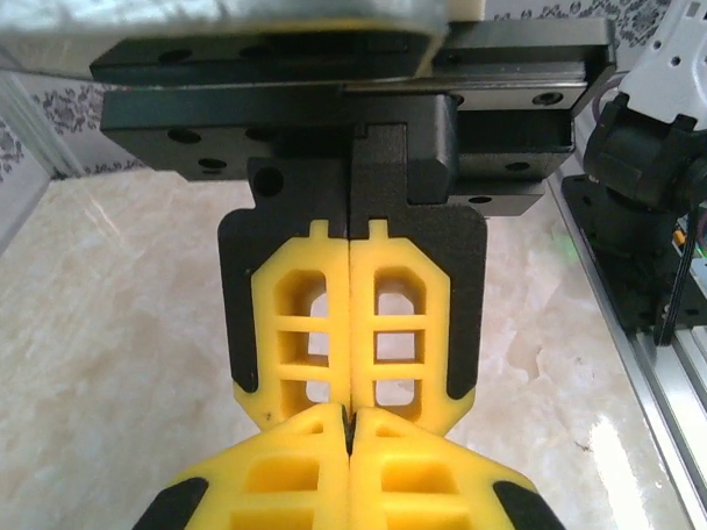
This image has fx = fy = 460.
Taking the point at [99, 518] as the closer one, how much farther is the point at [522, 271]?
0.09 m farther.

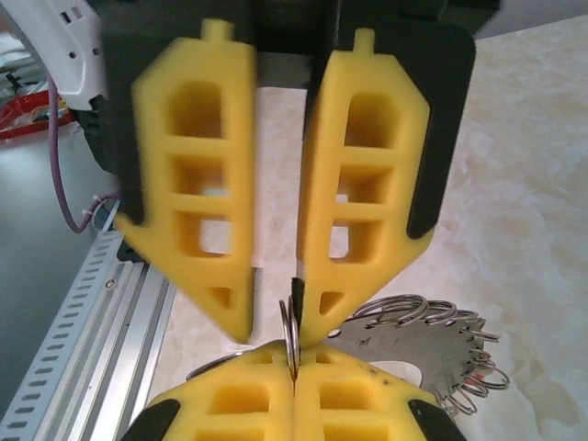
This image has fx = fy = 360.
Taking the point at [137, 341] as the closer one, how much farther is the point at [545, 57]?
0.16 m farther.

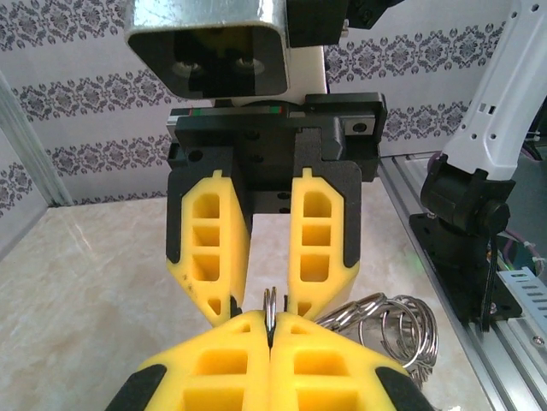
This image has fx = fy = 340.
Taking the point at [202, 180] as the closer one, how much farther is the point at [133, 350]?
0.28 m farther.

